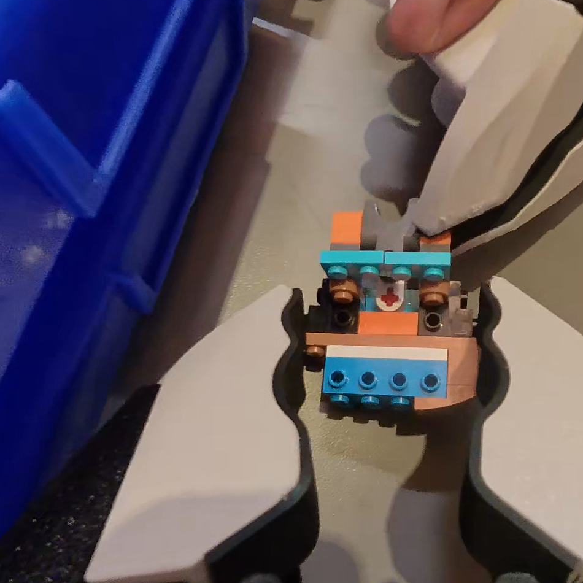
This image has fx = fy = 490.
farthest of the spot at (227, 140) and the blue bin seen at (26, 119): spot at (227, 140)
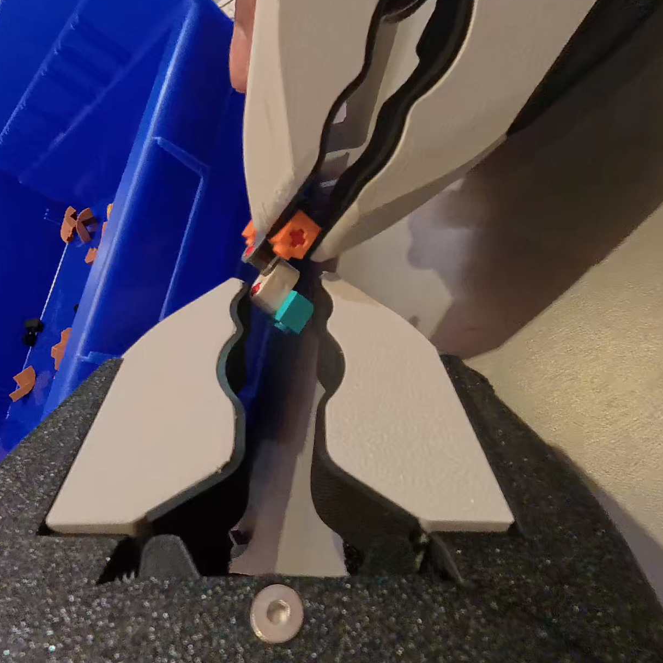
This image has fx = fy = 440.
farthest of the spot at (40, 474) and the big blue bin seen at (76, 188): big blue bin seen at (76, 188)
